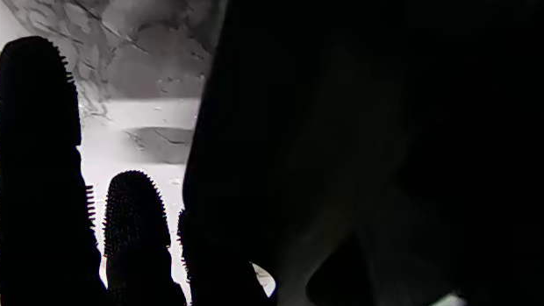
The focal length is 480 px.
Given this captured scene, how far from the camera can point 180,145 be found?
0.567 ft

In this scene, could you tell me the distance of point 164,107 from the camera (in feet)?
0.506

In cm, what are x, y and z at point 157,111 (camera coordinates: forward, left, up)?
(15.5, 3.8, 1.3)

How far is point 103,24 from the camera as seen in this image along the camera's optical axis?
0.399ft

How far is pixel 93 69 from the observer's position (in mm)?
135

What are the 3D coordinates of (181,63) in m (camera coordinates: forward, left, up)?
(0.139, 0.027, 0.027)

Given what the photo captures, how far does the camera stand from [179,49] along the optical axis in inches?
5.29

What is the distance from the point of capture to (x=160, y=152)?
17.5 centimetres

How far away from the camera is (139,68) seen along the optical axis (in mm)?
138

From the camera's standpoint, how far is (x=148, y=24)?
12.4 cm

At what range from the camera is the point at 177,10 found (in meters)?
0.123

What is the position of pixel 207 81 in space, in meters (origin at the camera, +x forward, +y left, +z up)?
(0.144, 0.020, 0.022)
